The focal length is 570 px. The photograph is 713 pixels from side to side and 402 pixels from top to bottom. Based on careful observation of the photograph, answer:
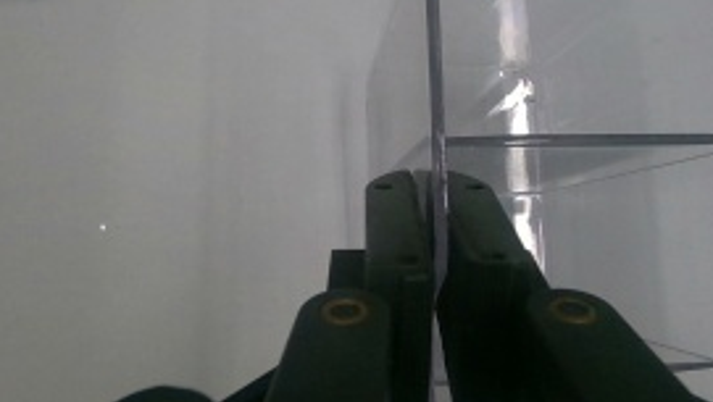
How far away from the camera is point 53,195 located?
0.192 m

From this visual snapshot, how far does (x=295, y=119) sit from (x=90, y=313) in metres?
0.094

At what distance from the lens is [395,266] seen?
7.5 cm

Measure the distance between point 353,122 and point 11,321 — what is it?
131mm

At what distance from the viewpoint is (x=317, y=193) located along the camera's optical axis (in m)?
0.201

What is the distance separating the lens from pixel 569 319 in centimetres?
6.8

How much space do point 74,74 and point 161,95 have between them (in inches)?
1.20

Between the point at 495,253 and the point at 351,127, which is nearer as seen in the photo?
the point at 495,253

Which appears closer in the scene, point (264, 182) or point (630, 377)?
point (630, 377)

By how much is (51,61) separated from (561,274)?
19.3 cm

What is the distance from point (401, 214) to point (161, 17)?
0.503 ft

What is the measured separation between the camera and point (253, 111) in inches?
7.95

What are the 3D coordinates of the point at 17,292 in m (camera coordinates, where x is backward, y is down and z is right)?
(-0.188, 0.030, -0.110)

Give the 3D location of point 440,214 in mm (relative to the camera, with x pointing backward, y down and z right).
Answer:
(-85, 2, 13)

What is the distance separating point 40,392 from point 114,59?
0.371ft

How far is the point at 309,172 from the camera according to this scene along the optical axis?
0.202m

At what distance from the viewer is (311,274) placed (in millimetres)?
197

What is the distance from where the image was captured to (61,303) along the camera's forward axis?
0.619 feet

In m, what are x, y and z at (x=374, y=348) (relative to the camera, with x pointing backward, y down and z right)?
(-0.063, 0.016, 0.002)

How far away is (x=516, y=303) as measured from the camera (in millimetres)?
74

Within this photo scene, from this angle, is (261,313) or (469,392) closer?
(469,392)
